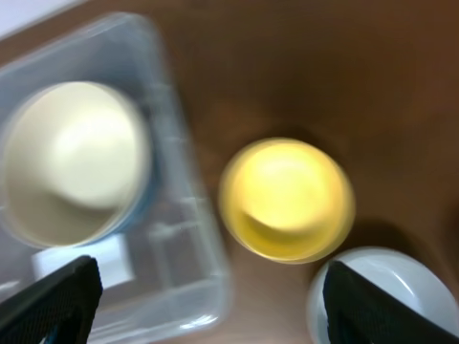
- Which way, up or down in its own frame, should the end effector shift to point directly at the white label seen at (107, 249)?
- To aim directly at the white label seen at (107, 249), the end effector must shift, in its own frame, down.
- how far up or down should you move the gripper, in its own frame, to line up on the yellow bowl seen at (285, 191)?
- The up/down move of the end effector in its own frame that lines it up with the yellow bowl seen at (285, 191) is 95 millimeters down.
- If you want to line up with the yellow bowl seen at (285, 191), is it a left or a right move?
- To center on the yellow bowl seen at (285, 191), the arm must translate right.
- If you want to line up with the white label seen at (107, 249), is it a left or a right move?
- To center on the white label seen at (107, 249), the arm must translate left.
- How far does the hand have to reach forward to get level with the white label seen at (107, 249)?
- Along where the gripper points, the separation between its tips and the white label seen at (107, 249) is 237 millimeters.
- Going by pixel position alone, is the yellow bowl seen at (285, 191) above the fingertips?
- Yes.
